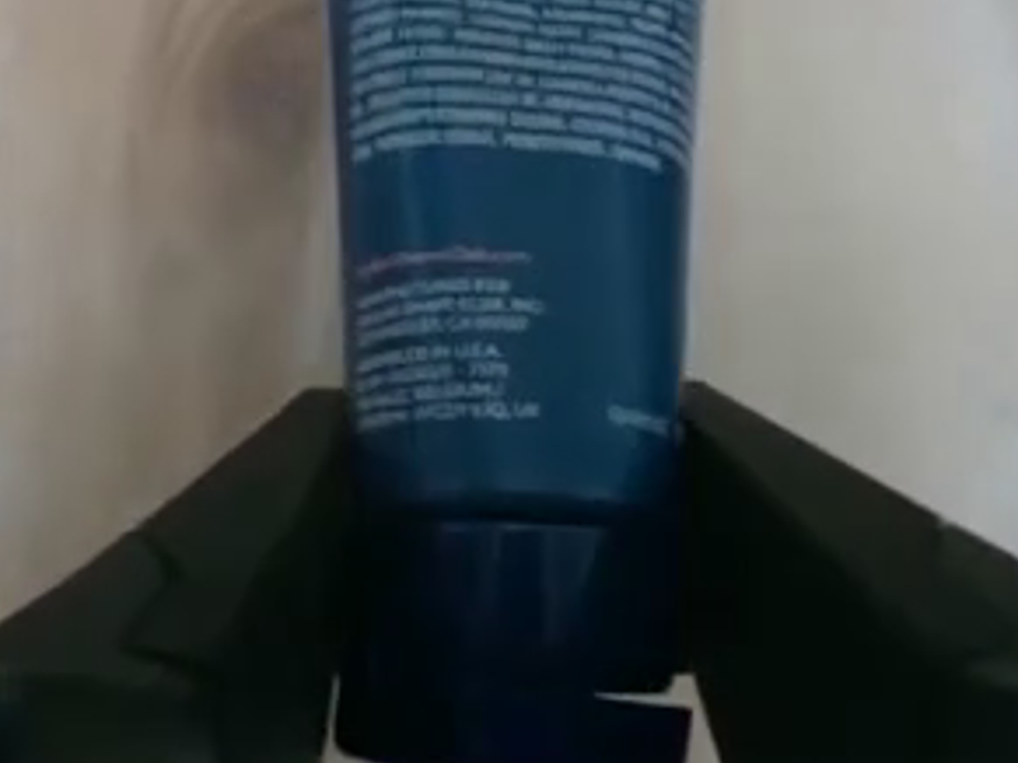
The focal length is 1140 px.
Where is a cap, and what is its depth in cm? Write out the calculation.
Pixel: (519, 610)
Edge pixels: (348, 659), (676, 659)
Size in the image = 676 - 348 = 328 px
Actual size ≈ 2.5 cm
Depth = focal length · actual size / size in the image = 1140 · 2.5 / 328 = 8.7 cm
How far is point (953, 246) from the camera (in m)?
0.14
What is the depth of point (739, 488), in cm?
8.3
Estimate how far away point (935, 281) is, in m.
0.13
